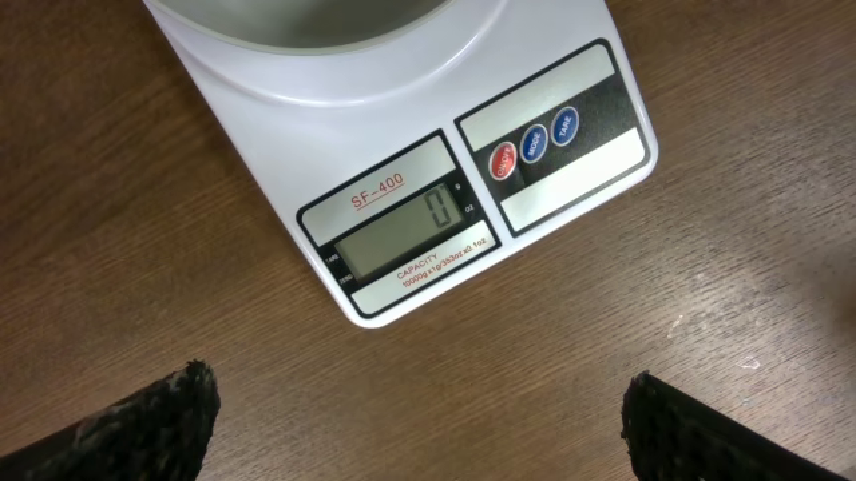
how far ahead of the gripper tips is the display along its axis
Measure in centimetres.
The display: 9.5 cm.
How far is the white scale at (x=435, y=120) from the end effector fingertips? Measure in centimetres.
The gap is 11.0 cm.
